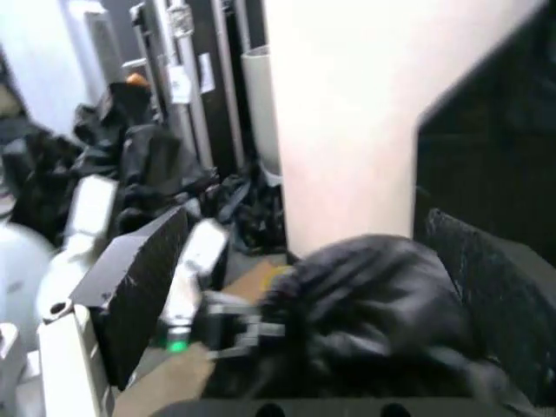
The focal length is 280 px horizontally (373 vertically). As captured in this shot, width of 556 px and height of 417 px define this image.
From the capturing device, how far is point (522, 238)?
38.3 cm

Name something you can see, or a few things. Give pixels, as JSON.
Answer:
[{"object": "bag", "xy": [374, 321]}]
